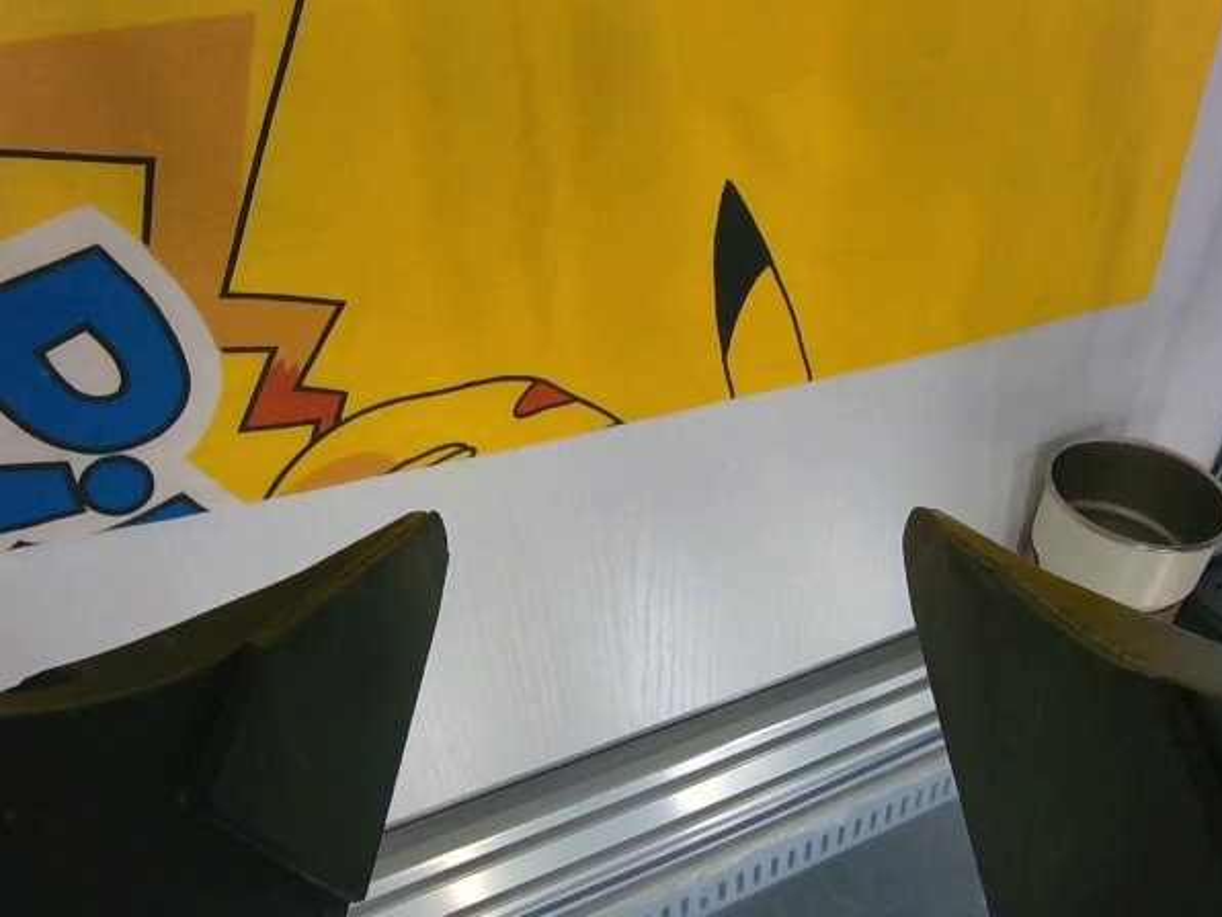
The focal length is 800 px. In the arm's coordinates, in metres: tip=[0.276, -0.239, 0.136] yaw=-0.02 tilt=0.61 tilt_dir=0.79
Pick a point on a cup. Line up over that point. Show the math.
Cup: pixel (1132, 517)
Going straight down, the gripper lands at: (509, 339)
Offset right in the image ≈ 0.296 m
Offset up in the image ≈ -0.132 m
Image right, in the arm's axes = (cos(yaw), sin(yaw)) = (cos(-0.02), sin(-0.02)) = (1.000, -0.020)
Image up, in the arm's axes = (-sin(yaw), cos(yaw)) = (0.020, 1.000)
Move = offset right × image right + offset up × image up = 0.296 × (1.000, -0.020) + (-0.132) × (0.020, 1.000) = (0.293, -0.138) m
New position = tip + move = (0.276, -0.239) + (0.293, -0.138) = (0.569, -0.377) m
Distance to move = √(0.293² + (-0.138)²) = 0.324 m
Lined up before the move (within 0.02 m)? 0.324 ≥ 0.02, so no
